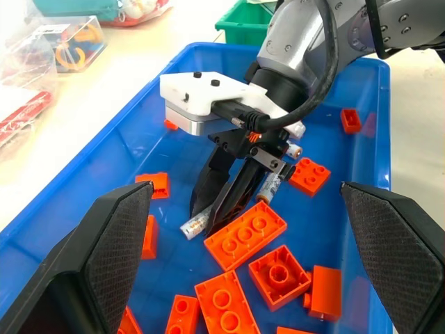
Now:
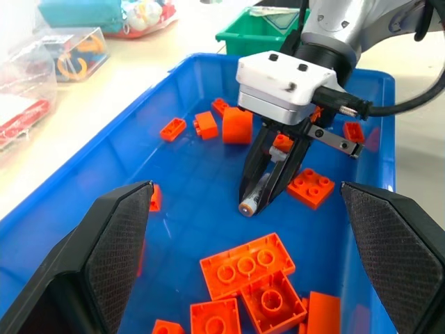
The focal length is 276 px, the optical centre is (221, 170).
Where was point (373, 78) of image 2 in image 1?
[368, 66]
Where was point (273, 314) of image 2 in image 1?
[281, 285]
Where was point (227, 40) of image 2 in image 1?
[226, 29]
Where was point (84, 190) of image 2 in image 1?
[97, 178]
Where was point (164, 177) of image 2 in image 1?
[171, 164]
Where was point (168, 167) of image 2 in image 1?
[174, 155]
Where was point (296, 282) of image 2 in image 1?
[300, 258]
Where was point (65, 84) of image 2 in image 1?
[64, 74]
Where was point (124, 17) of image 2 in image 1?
[120, 4]
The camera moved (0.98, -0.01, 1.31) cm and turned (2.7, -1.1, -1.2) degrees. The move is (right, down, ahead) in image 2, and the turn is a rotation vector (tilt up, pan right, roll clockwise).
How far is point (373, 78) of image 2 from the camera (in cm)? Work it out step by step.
Same point in image 1: (368, 66)
Lens distortion: small
Without the rotation = (368, 66) rotated by (-2.7, 1.1, 1.2) degrees = (374, 83)
Disparity in y = 83 - 78 = 5 px, too small to triangulate
Estimated depth ≈ 27.1 cm
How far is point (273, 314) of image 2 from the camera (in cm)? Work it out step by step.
Same point in image 1: (281, 285)
Lens distortion: small
Without the rotation = (281, 285) rotated by (-2.7, 1.1, 1.2) degrees = (285, 302)
Disparity in x = 285 - 273 = 12 px
Pixels from centre = 285 - 221 = 64 px
Depth = (focal length × move right - pixels from centre × move ahead) / disparity = (276 × 0.98 - 64 × 1.31) / 12 = (270.48 - 83.84) / 12 = 186.64 / 12 = 15.6 cm
